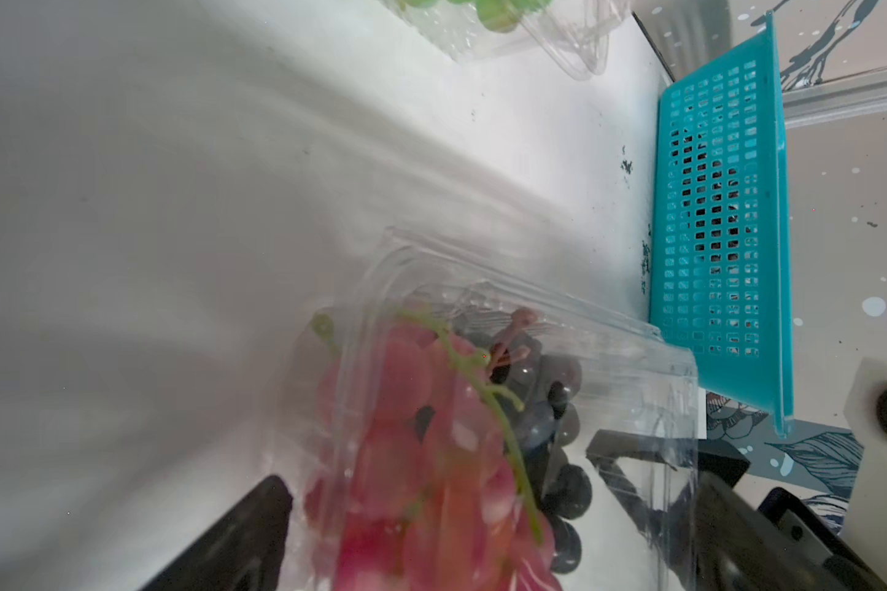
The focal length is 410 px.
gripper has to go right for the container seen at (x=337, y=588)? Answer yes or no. no
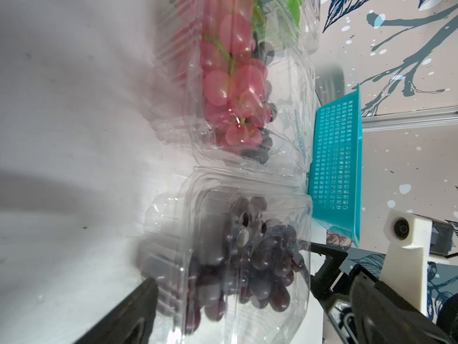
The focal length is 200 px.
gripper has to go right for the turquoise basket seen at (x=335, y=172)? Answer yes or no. yes
